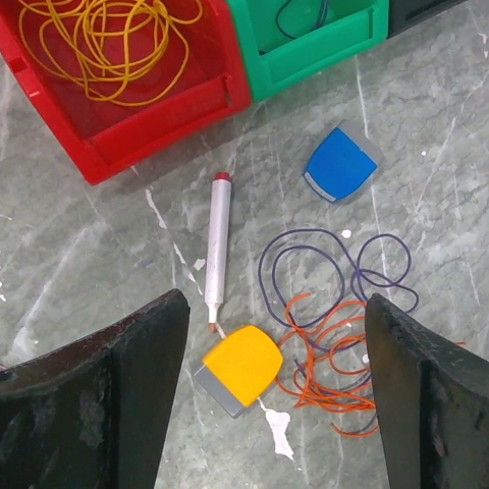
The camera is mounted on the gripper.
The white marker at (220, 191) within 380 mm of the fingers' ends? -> Yes.
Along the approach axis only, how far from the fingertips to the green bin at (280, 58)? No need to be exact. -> 201 mm.
